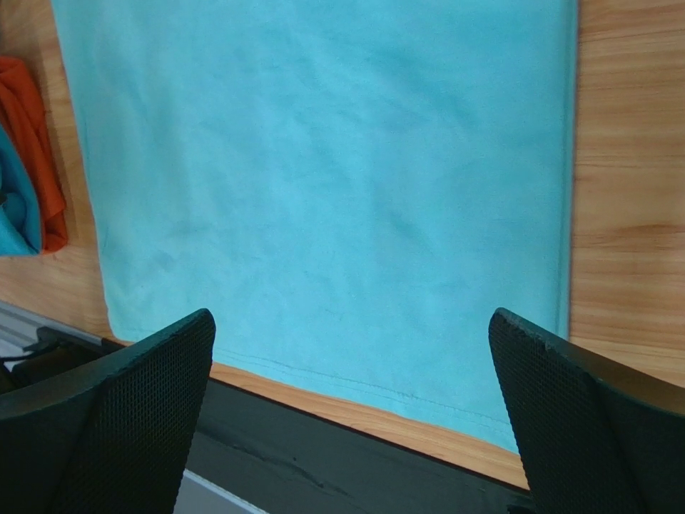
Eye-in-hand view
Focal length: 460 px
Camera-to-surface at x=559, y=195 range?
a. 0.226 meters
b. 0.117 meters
a. 0.226 meters

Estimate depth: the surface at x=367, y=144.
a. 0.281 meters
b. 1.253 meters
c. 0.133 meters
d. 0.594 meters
a. 0.281 meters

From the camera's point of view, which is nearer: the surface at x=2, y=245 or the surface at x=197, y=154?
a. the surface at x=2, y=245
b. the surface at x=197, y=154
b. the surface at x=197, y=154

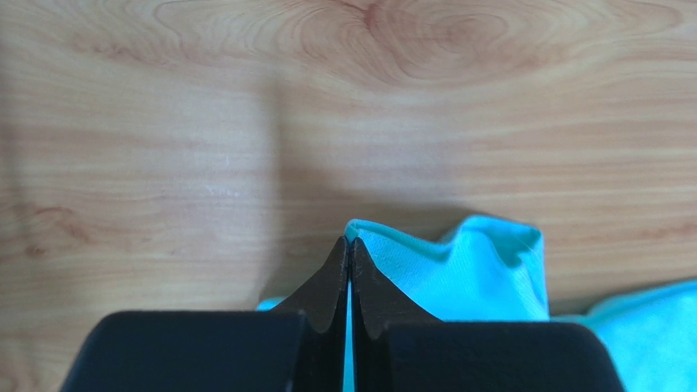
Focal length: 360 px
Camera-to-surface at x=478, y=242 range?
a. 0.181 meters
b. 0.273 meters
a. 0.181 meters

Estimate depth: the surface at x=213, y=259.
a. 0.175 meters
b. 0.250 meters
a. 0.175 meters

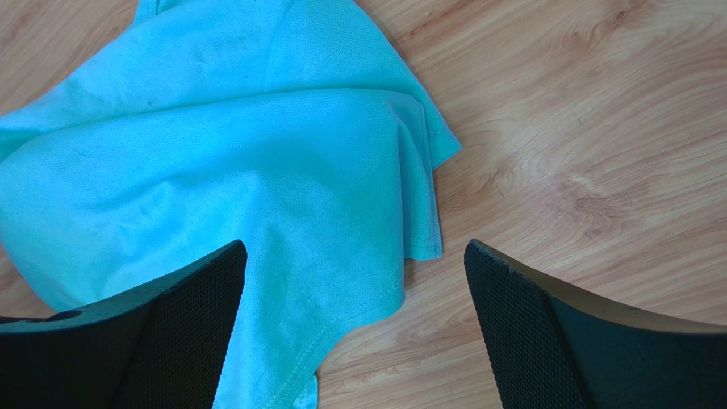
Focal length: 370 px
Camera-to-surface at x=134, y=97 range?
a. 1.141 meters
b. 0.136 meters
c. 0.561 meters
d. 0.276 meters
d. 0.276 meters

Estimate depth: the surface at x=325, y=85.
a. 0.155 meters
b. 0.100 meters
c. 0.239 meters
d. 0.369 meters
c. 0.239 meters

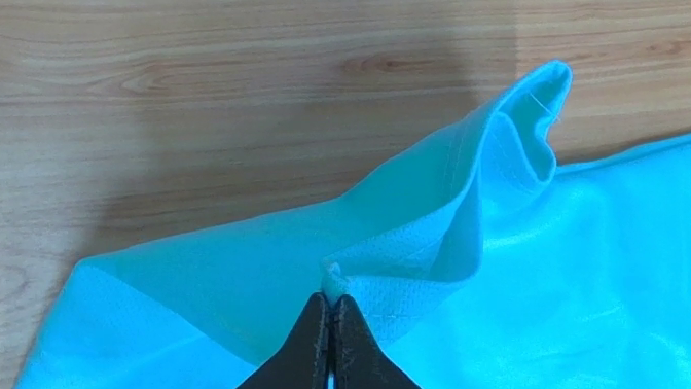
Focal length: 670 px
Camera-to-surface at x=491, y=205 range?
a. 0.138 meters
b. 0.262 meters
b. 0.262 meters

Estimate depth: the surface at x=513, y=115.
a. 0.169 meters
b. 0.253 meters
b. 0.253 meters

